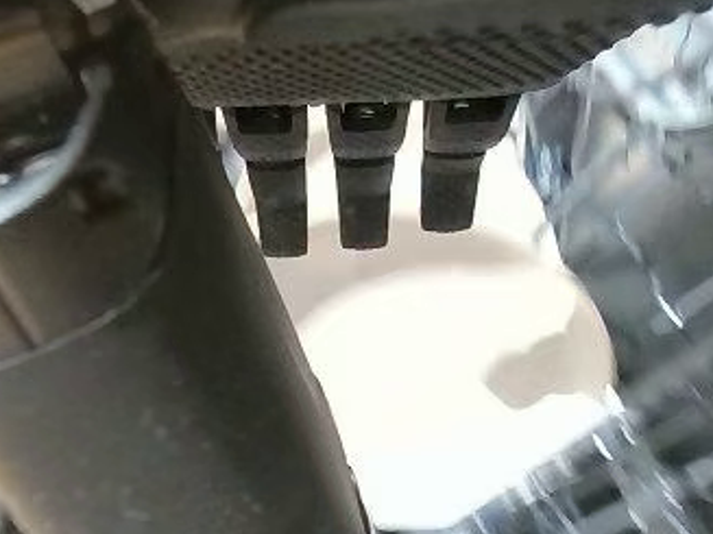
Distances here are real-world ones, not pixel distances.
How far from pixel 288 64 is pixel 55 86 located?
0.096 feet

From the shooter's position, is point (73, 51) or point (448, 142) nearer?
point (73, 51)

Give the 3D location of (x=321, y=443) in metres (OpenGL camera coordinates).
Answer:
(-0.004, -0.022, -0.078)

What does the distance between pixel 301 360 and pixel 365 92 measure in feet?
0.115

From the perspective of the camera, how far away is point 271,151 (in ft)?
0.456

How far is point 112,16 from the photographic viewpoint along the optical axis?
1.97 inches

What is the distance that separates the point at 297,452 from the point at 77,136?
0.041 m

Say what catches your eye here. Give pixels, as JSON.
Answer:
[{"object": "plate", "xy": [454, 382]}]

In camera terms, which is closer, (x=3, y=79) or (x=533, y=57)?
(x=3, y=79)

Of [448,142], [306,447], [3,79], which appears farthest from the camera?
[448,142]

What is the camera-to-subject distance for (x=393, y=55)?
7.5 centimetres

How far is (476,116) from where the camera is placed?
134 millimetres

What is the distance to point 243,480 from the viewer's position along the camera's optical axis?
0.217ft

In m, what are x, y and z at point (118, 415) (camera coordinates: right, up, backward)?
(-0.022, -0.013, -0.057)

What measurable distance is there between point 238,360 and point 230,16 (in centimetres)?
3.0

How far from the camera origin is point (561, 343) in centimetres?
36.0

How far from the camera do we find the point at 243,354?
0.209 feet

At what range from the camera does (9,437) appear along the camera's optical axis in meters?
0.057
